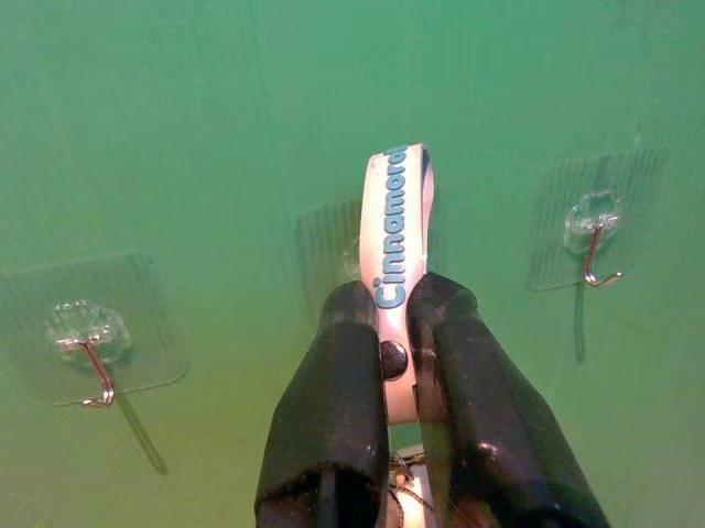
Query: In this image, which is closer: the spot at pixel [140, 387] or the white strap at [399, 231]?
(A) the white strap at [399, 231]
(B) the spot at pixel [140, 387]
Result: A
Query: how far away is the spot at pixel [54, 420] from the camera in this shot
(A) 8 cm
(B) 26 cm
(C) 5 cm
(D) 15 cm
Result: D
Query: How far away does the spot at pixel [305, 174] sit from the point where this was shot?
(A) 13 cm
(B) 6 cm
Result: A
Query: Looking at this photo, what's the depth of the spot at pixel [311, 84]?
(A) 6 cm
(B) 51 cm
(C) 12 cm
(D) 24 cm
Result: C
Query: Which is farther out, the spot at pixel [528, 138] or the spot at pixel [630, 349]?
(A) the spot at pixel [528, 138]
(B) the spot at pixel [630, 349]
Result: B
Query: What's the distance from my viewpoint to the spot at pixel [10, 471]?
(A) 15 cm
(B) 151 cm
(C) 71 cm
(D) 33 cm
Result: A
